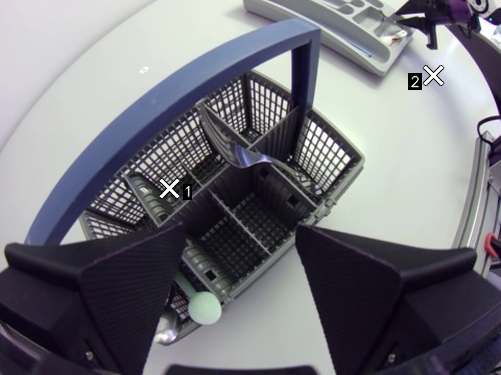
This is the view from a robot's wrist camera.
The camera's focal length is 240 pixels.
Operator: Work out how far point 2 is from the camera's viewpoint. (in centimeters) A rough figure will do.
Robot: The depth is 35 cm.
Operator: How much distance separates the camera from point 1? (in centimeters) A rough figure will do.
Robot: It's 27 cm away.
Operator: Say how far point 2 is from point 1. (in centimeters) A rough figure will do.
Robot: It comes to 56 cm.
